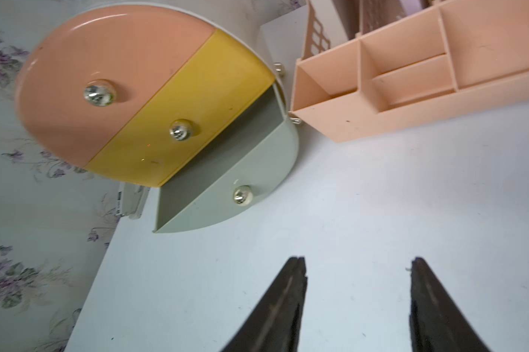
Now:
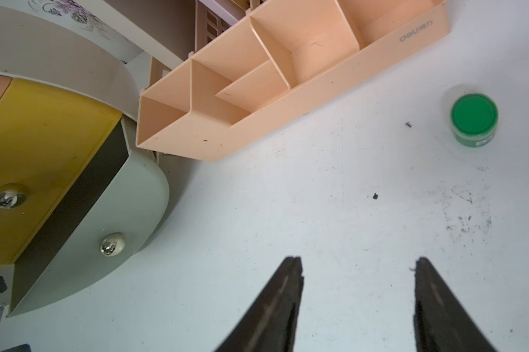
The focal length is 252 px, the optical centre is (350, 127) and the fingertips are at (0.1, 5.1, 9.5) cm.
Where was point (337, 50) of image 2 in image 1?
[516, 58]
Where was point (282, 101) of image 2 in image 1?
[441, 100]
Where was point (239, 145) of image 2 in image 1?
[370, 132]
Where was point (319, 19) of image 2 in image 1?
[501, 22]
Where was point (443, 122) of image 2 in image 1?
out of view
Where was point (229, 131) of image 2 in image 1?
[374, 117]
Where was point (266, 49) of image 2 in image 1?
[445, 44]
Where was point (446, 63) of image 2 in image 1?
out of view
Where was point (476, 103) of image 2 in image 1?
out of view
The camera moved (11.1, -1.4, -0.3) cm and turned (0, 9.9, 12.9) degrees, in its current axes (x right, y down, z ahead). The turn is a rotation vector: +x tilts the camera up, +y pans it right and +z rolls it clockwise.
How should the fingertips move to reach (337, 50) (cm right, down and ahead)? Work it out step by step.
Same point in image 1: (516, 58)
Lens distortion: small
Corrected for the turn = (516, 58) rotated by (0, -9.9, -12.9) degrees = (443, 36)
Disparity in x = 443 - 337 = 106 px
Pixels from centre = 443 - 350 = 93 px
Depth = (focal length · move right - pixels from centre · move ahead) / disparity = (252 · 11.1 - 93 · (-0.3)) / 106 = (2797.2 - (-27.9)) / 106 = 2825.1 / 106 = 26.7 cm
Right of the camera ≈ -1.3 cm
Down from the camera ≈ -7.7 cm
From the fingertips = (right, down, depth) - fingertips = (-1.3, -7.7, 26.7) - (0.1, 5.1, 9.5) = (-1.4, -12.8, 17.2) cm
Between the fingers? no
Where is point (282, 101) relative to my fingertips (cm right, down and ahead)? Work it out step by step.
Same point in image 1: (441, 100)
Lens distortion: small
Corrected for the turn = (441, 100) rotated by (0, -9.9, -12.9) degrees = (387, 87)
Disparity in x = 387 - 282 = 105 px
Pixels from centre = 387 - 350 = 37 px
Depth = (focal length · move right - pixels from centre · move ahead) / disparity = (252 · 11.1 - 37 · (-0.3)) / 105 = (2797.2 - (-11.1)) / 105 = 2808.3 / 105 = 26.7 cm
Right of the camera ≈ -7.2 cm
Down from the camera ≈ -2.6 cm
From the fingertips = (right, down, depth) - fingertips = (-7.2, -2.6, 26.7) - (0.1, 5.1, 9.5) = (-7.3, -7.7, 17.2) cm
Between the fingers? no
